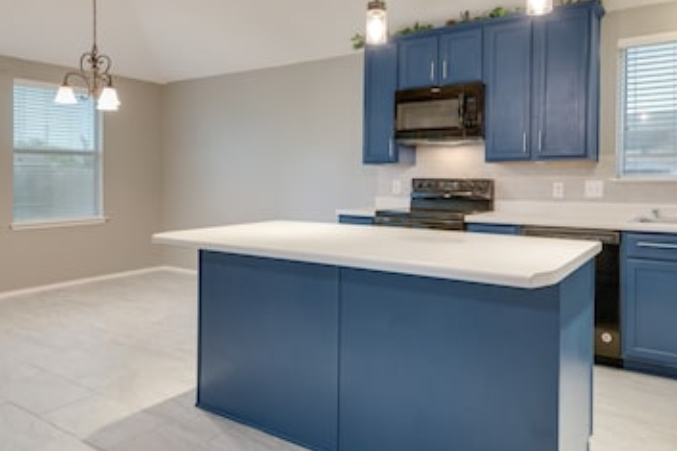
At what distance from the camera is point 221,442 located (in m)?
2.49

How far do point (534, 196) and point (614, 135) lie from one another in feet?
2.46

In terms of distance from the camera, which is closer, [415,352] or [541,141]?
[415,352]

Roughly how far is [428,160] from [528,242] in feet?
7.40

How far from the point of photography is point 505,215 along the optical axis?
369 cm

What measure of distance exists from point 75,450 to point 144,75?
15.8 feet

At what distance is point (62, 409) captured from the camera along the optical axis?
9.52 ft

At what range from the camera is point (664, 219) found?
3.27 meters

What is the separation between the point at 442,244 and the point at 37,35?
4.80 m

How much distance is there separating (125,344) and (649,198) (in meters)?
3.88

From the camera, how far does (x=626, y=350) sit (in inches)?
123

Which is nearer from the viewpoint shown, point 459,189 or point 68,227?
point 459,189

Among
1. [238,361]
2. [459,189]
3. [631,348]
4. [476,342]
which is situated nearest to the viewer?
[476,342]

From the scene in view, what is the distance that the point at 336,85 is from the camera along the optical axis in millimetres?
4939

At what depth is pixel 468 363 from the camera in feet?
6.10

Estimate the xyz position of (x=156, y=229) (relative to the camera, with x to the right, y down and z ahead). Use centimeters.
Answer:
(-226, 1, 671)

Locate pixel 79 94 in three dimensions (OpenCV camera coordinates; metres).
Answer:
(-2.83, -1.47, 5.78)

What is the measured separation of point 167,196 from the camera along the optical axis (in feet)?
21.7

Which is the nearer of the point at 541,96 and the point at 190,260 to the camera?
the point at 541,96

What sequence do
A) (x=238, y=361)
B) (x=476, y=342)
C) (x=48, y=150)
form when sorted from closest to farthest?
1. (x=476, y=342)
2. (x=238, y=361)
3. (x=48, y=150)

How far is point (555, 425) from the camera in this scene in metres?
1.70

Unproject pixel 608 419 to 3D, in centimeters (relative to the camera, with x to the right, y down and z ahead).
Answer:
(138, 97, 258)

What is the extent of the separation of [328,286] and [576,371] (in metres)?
1.03
